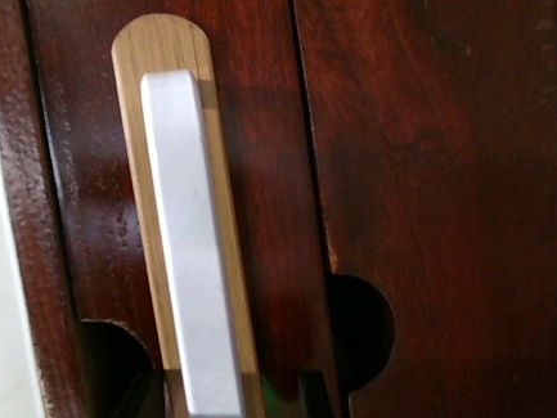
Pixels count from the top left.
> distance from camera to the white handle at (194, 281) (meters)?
around 0.122 meters
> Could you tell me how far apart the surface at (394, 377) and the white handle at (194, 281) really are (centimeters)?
around 8.3 centimeters
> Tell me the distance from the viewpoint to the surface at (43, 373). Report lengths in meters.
around 0.150 meters
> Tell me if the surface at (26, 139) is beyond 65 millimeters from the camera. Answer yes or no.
yes
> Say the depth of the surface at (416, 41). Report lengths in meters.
around 0.158 meters
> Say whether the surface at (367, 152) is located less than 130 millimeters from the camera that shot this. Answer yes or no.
no
